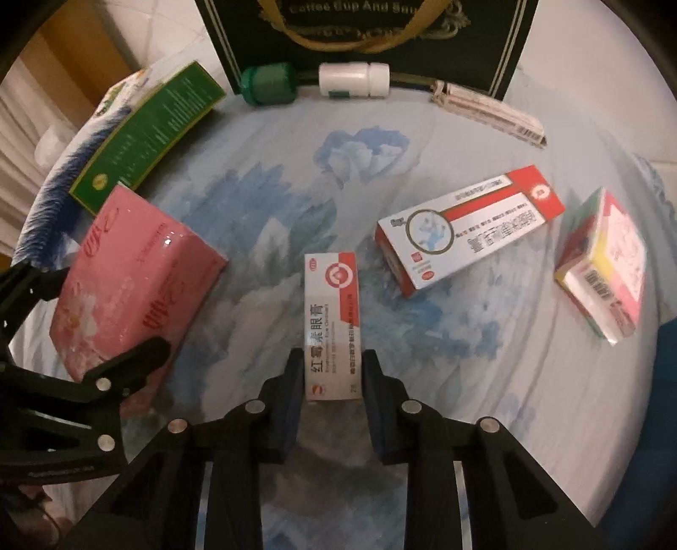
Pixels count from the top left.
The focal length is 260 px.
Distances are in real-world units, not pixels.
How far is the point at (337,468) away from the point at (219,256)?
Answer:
Roughly 13.2 cm
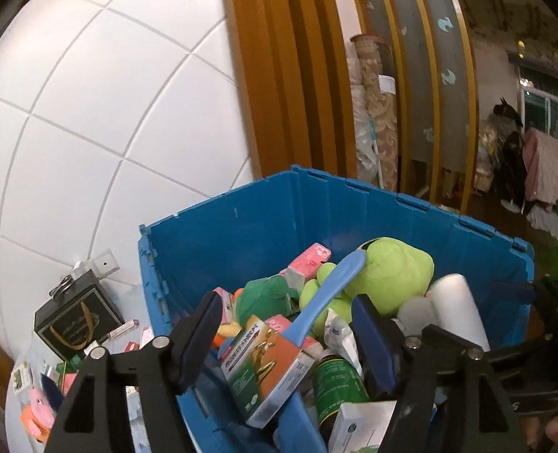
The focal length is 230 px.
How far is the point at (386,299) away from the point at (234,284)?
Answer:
Roughly 42.3 cm
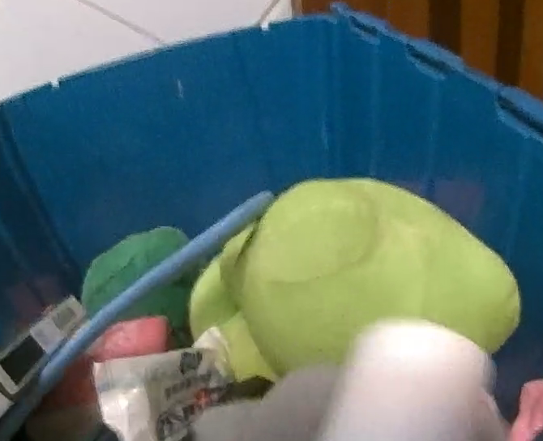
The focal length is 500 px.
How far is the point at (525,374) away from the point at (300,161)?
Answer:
Roughly 37.9 cm
